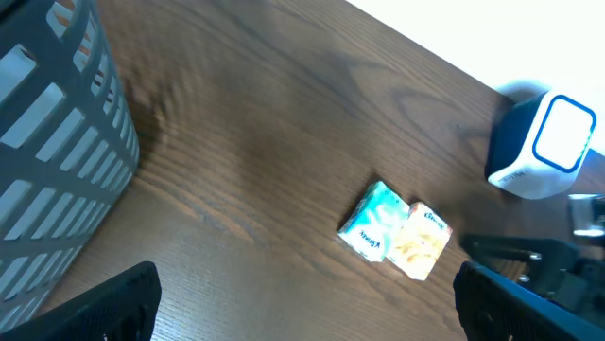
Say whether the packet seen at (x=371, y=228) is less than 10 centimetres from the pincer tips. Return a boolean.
False
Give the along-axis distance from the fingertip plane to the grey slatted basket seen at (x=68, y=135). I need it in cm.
10.4 centimetres
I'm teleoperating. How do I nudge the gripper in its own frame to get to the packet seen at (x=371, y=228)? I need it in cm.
Right: 7.1 centimetres, then down: 12.8 centimetres, then forward: 19.8 centimetres
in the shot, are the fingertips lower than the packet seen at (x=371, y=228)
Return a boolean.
True
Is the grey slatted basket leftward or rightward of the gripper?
Left
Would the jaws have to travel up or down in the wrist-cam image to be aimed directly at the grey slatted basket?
Up
